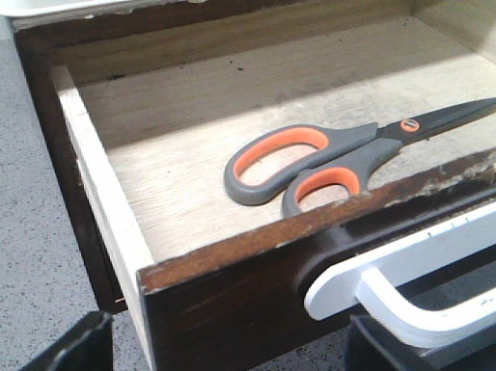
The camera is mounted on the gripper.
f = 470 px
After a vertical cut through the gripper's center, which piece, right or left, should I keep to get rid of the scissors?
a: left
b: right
a
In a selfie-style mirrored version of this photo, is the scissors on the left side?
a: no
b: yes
b
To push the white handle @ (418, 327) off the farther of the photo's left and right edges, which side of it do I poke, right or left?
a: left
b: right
b
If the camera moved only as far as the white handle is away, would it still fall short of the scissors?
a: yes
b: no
a
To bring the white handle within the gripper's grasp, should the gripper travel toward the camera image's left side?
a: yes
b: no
b
